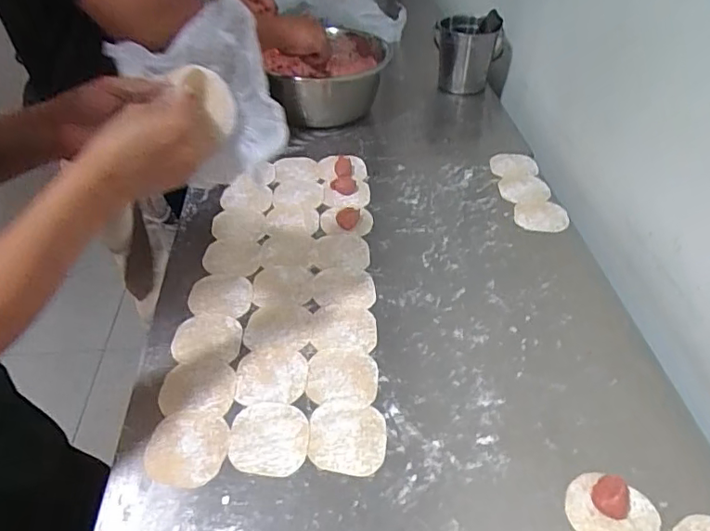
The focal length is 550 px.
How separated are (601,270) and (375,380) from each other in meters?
0.361

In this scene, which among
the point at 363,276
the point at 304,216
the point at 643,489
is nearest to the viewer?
the point at 643,489

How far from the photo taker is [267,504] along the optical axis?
512mm

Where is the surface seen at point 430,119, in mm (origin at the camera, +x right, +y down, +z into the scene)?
(153, -298, 1121)

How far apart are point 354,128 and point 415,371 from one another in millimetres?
589

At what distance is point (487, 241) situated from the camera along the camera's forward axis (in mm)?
802

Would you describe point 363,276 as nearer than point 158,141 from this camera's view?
No

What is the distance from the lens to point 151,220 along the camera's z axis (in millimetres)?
1069

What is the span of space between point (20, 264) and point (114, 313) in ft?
4.289

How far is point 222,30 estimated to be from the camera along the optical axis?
56.0cm

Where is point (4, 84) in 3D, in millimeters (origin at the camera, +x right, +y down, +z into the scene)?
(-666, -345, 1046)

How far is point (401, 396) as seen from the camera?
23.77 inches

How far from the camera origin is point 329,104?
100.4cm

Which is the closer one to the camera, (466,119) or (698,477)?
(698,477)

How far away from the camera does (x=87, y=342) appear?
5.303 feet

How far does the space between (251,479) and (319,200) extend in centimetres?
45.6

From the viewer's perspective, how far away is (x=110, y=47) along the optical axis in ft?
1.813

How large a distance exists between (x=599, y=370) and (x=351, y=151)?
55.5cm

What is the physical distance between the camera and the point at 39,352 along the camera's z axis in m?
1.597

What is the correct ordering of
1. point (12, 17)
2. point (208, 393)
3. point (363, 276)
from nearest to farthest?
point (208, 393) → point (363, 276) → point (12, 17)

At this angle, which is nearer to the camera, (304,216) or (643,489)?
(643,489)

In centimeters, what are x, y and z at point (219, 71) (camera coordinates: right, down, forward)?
(-14.1, -20.2, 57.2)

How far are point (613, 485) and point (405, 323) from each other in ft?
0.925
